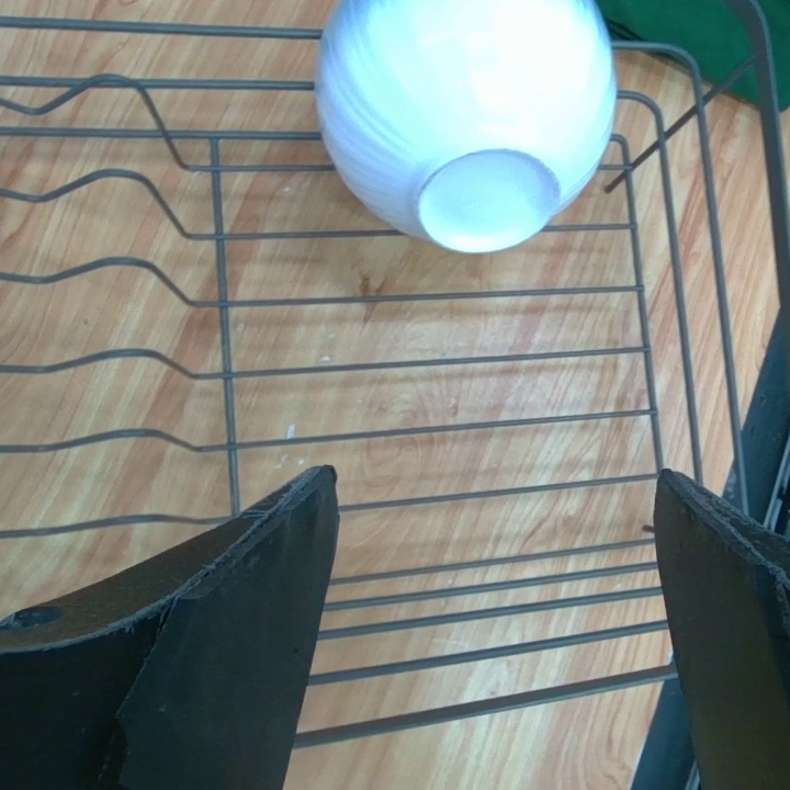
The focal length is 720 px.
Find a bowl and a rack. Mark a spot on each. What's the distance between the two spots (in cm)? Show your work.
Bowl: pixel (467, 116), depth ≈ 23.4 cm
Rack: pixel (282, 379), depth ≈ 32.7 cm
Difference in the image plane ≈ 12.2 cm
Depth difference = 32.7 - 23.4 = 9.3 cm
Total distance = sqrt(difference in the image plane^2 + depth difference^2) = sqrt(12.2^2 + 9.3^2) = 15.3 cm
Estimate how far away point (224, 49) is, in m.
0.34
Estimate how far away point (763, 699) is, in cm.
8.8
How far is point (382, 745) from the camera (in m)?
0.32
